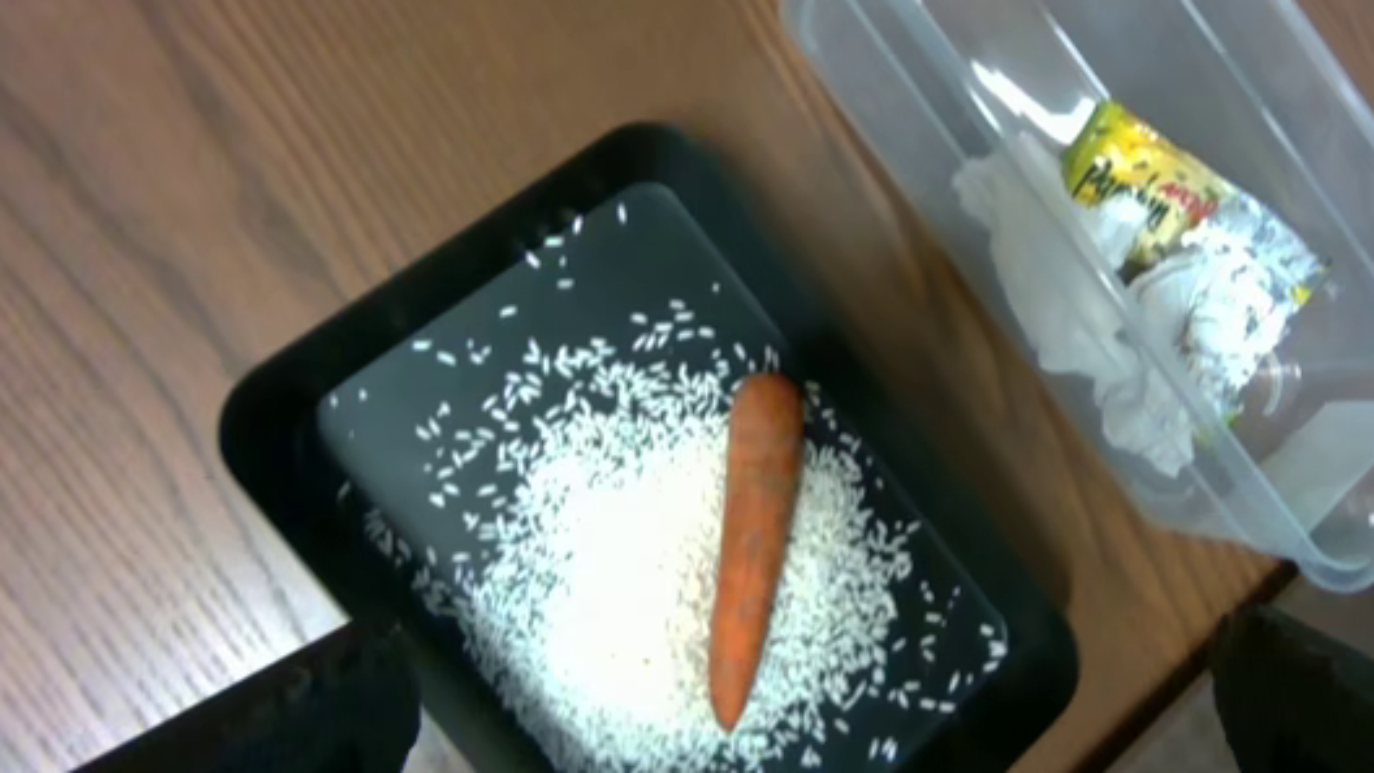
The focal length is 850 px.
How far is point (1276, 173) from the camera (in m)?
0.348
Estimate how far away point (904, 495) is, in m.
0.347
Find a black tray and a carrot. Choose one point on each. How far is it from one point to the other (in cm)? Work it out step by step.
Black tray: at (297, 433), depth ~ 29.5 cm
Carrot: at (766, 417), depth ~ 31.1 cm
Gap in the image plane ~ 16.4 cm
Depth gap = 31.1 - 29.5 = 1.6 cm
Distance = sqrt(gap in the image plane**2 + depth gap**2) = sqrt(16.4**2 + 1.6**2) = 16.5 cm
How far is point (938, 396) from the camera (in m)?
0.359
